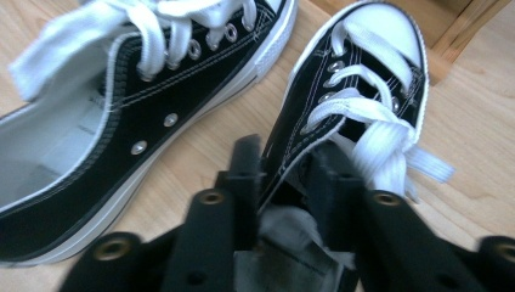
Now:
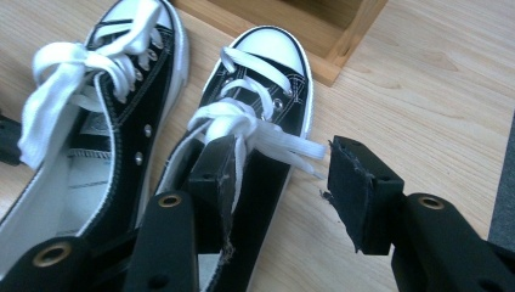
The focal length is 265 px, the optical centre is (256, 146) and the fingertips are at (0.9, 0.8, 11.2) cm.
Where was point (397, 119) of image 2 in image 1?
[513, 138]
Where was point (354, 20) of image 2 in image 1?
[470, 4]
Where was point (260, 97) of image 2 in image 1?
[379, 94]
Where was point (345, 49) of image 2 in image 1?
[459, 40]
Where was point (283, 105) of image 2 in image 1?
[399, 106]
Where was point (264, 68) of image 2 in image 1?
[387, 55]
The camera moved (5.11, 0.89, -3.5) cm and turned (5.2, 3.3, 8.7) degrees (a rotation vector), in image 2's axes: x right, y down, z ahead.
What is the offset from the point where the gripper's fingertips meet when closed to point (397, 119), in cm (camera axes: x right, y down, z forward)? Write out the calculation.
Match in image 1: (513, 138)
Lens distortion: small
Without the rotation = (513, 138) rotated by (-5.2, -3.3, -8.7) degrees = (482, 126)
Parallax in x = 482 - 397 = 85 px
Pixels from centre = 482 - 256 = 226 px
Depth = (focal length * move right - pixels from centre * move ahead) / parallax = (265 * 5.11 - 226 * (-3.5)) / 85 = (1354.15 - (-791)) / 85 = 2145.15 / 85 = 25.2 cm
Right of the camera: about 13.6 cm
Down from the camera: about -2.6 cm
Offset = (right, down, depth) - fingertips = (13.6, -2.6, 25.2) - (0.9, 0.8, 11.2) = (12.7, -3.4, 14.0) cm
If I closed now, would that point be between the fingertips? no
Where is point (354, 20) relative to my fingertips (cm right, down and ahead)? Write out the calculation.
Match in image 1: (470, 4)
Lens distortion: small
Without the rotation = (470, 4) rotated by (-5.2, -3.3, -8.7) degrees = (417, 12)
Parallax in x = 417 - 354 = 63 px
Pixels from centre = 417 - 256 = 161 px
Depth = (focal length * move right - pixels from centre * move ahead) / parallax = (265 * 5.11 - 161 * (-3.5)) / 63 = (1354.15 - (-563.5)) / 63 = 1917.65 / 63 = 30.4 cm
Right of the camera: about 11.3 cm
Down from the camera: about -14.6 cm
Offset = (right, down, depth) - fingertips = (11.3, -14.6, 30.4) - (0.9, 0.8, 11.2) = (10.4, -15.4, 19.2) cm
If I closed now, would that point be between the fingertips? no
